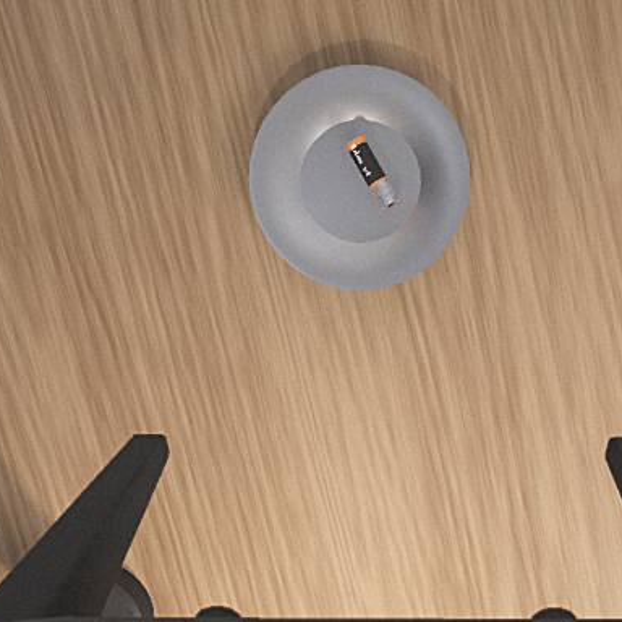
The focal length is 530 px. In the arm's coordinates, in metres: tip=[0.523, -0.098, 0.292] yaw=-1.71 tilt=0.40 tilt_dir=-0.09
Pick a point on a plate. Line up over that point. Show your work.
Plate: at (331, 190)
Where the gripper would land: (397, 309)
Offset right in the image ≈ -0.047 m
Offset up in the image ≈ 0.085 m
Image right, in the arm's axes = (cos(yaw), sin(yaw)) = (cos(-1.71), sin(-1.71)) = (-0.139, -0.990)
Image up, in the arm's axes = (-sin(yaw), cos(yaw)) = (0.990, -0.139)
Move = offset right × image right + offset up × image up = -0.047 × (-0.139, -0.990) + 0.085 × (0.990, -0.139) = (0.091, 0.035) m
New position = tip + move = (0.523, -0.098) + (0.091, 0.035) = (0.614, -0.063) m
Length of the move = √(0.091² + 0.035²) = 0.097 m
Lined up already (within 0.02 m)? 0.097 ≥ 0.02, so no
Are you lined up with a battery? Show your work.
Battery: at (371, 172)
Where the gripper would land: (397, 309)
Offset right in the image ≈ -0.019 m
Offset up in the image ≈ 0.096 m
Image right, in the arm's axes = (cos(yaw), sin(yaw)) = (cos(-1.71), sin(-1.71)) = (-0.139, -0.990)
Image up, in the arm's axes = (-sin(yaw), cos(yaw)) = (0.990, -0.139)
Move = offset right × image right + offset up × image up = -0.019 × (-0.139, -0.990) + 0.096 × (0.990, -0.139) = (0.098, 0.005) m
New position = tip + move = (0.523, -0.098) + (0.098, 0.005) = (0.621, -0.093) m
Length of the move = √(0.098² + 0.005²) = 0.098 m
Lined up (within 0.02 m)? 0.098 ≥ 0.02, so no
